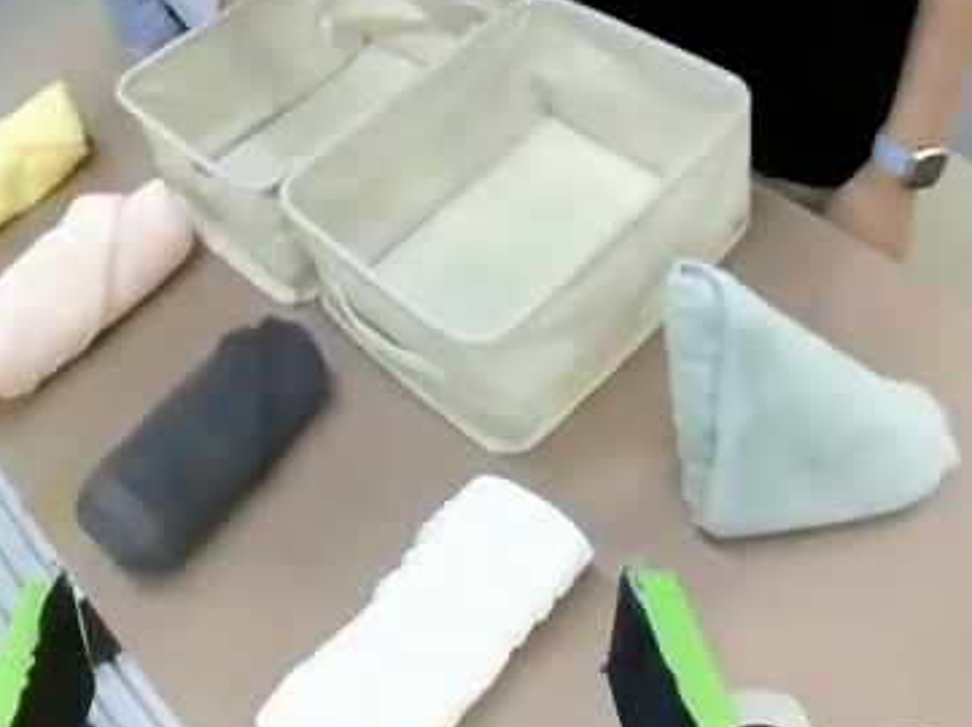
Splitting the image down the middle, would the left piece hold less or more of the pale teal towel at pixel (792, 434) than the right piece?
Less.
If you stood in front of the camera looking at it, would the dark towel at pixel (170, 486) be on your left?
No.
